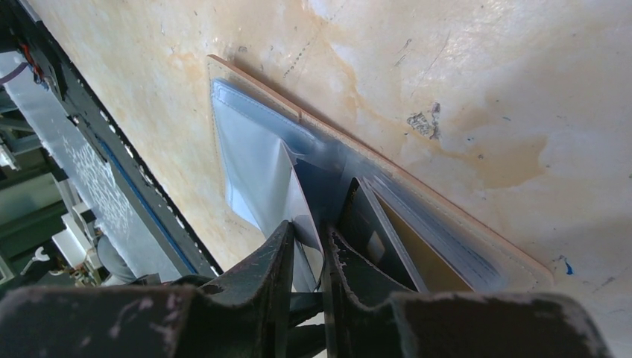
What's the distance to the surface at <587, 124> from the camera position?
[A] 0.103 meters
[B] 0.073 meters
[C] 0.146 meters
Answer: [B]
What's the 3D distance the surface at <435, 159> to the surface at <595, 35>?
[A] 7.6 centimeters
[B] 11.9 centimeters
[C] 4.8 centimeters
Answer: [C]
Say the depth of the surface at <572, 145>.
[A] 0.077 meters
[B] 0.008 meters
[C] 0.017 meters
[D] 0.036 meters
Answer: [A]
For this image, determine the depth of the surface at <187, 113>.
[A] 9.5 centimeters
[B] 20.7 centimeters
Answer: [B]
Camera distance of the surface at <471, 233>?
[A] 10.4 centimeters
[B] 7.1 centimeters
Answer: [A]
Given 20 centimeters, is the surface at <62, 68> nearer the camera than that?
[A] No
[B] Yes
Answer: [A]
